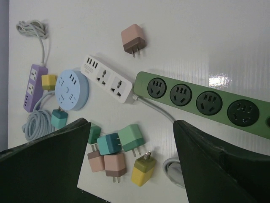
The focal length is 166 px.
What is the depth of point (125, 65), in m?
0.365
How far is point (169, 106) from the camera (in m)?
0.308
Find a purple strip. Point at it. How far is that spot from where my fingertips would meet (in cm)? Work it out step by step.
Where the fingertips would meet: pixel (130, 120), depth ≈ 14.9 cm
Purple strip: pixel (31, 87), depth ≈ 53.5 cm
Ahead = object depth - fingertip depth = 53.5 - 14.9 = 38.6 cm
Right of the fingertips ≈ -33.0 cm
Down from the fingertips ≈ -6.2 cm
Straight-line distance = sqrt(ahead^2 + right^2 + down^2) = sqrt(38.6^2 + (-33.0)^2 + (-6.2)^2) = 51.2 cm
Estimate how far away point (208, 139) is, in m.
0.091
